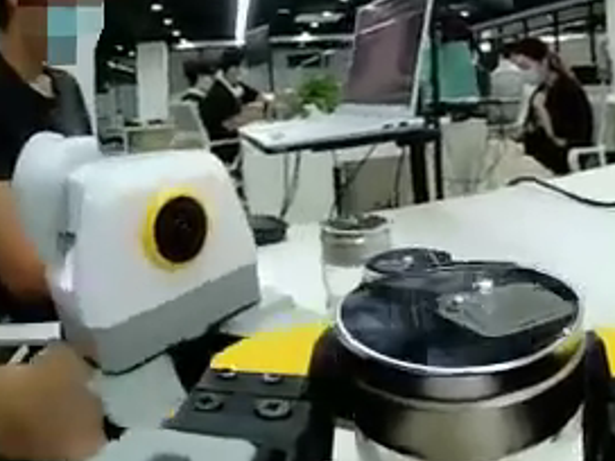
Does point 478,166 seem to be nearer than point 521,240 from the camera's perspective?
No

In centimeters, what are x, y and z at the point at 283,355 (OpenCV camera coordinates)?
(-0.6, 2.7, 10.0)

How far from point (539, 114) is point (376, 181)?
34.82 inches

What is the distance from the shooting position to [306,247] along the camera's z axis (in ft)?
1.829

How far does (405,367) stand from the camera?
8.4cm

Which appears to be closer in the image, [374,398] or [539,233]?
[374,398]

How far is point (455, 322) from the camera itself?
0.303 ft

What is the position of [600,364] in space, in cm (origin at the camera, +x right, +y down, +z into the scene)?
(5.4, 3.0, 8.0)

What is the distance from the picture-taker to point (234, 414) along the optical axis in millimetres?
78

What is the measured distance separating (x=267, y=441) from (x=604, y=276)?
37.5 centimetres

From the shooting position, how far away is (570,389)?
82mm

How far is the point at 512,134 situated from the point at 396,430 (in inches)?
101.76

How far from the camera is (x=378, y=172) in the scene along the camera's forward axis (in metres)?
2.179

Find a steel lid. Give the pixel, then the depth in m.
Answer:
(460, 335), 0.088 m

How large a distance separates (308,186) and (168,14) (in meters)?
4.770

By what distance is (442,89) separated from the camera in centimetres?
188.0

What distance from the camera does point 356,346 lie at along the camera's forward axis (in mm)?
95

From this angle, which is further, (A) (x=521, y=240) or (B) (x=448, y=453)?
(A) (x=521, y=240)
